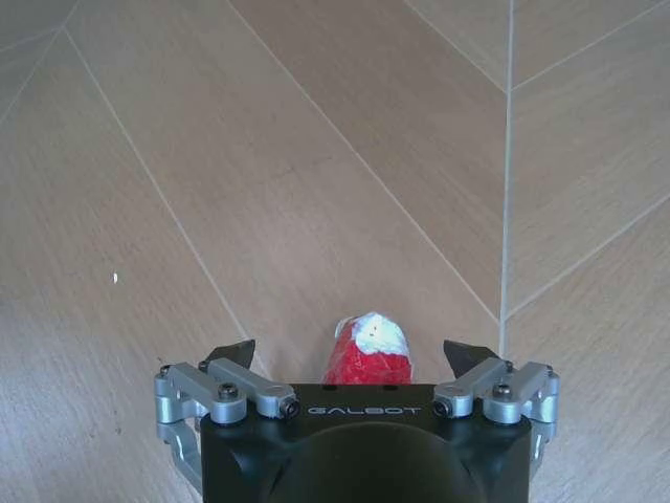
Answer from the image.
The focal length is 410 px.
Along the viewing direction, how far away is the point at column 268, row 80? About 14 in from the camera.
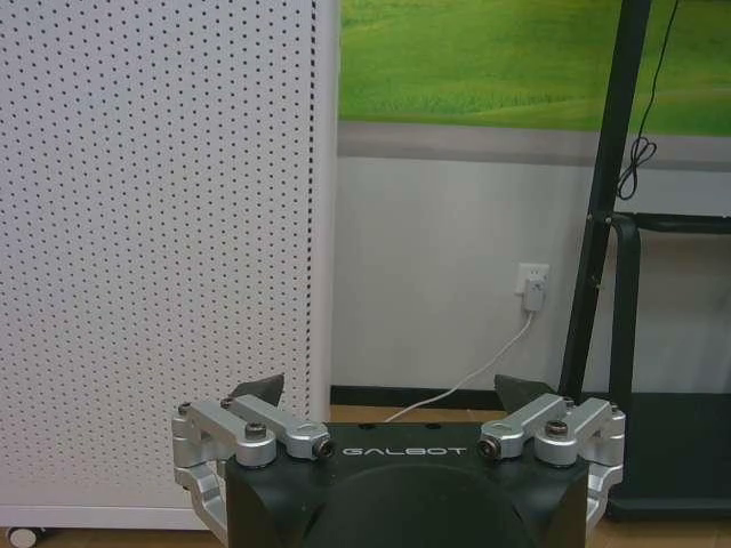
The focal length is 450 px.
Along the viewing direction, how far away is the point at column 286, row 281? About 26 in from the camera.
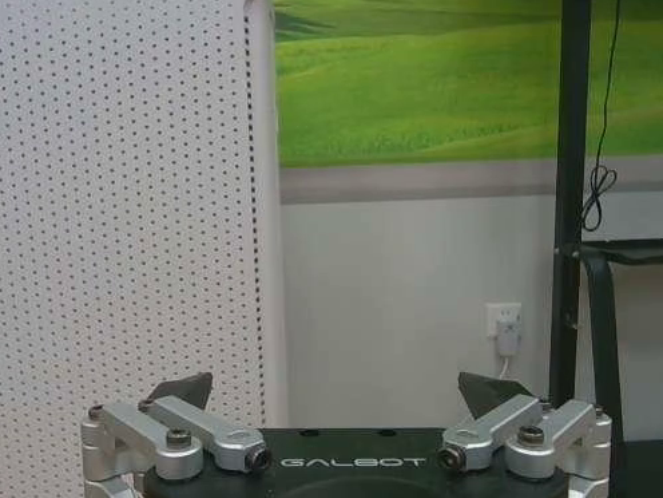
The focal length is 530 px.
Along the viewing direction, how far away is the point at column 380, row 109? About 48 in from the camera.
